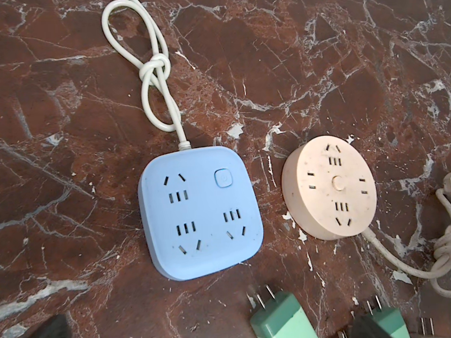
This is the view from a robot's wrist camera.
Query: If this photo were flipped top-to-bottom, which side of the blue power strip would the plug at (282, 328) be on: right or left?
A: right
B: left
Result: A
Query: Splitting the picture with one vertical line so the blue power strip and the plug land on different sides, which side gets the blue power strip: left or right?
A: left
B: right
Result: A
